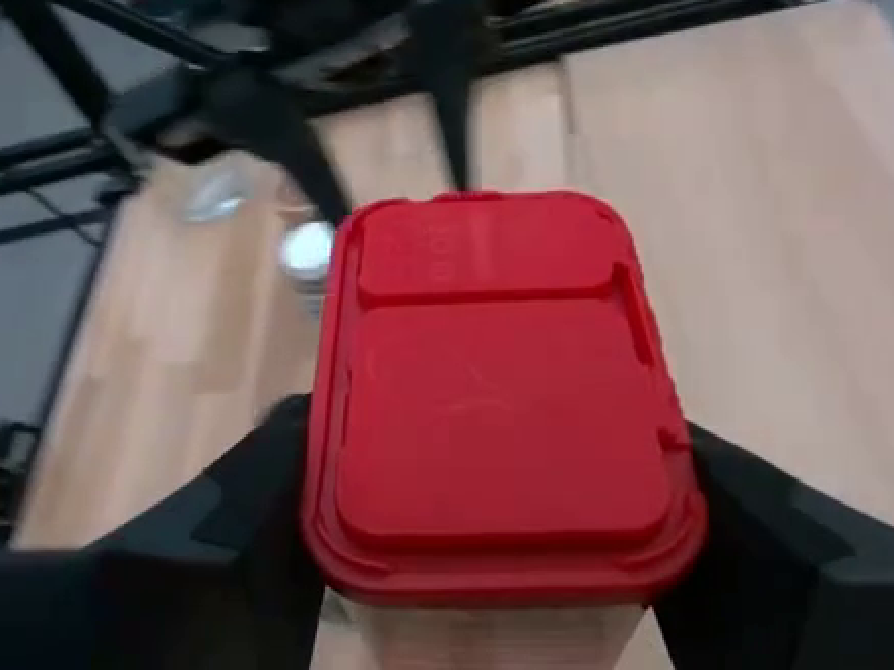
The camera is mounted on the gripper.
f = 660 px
Q: How wide is the lid near column 488, row 374 where the fingers would close on it?
a) 70 mm
b) 46 mm
c) 106 mm
A: b
Q: How far away does the lid near column 488, row 374 sit from the point where this was shot?
a) 82 mm
b) 120 mm
A: a
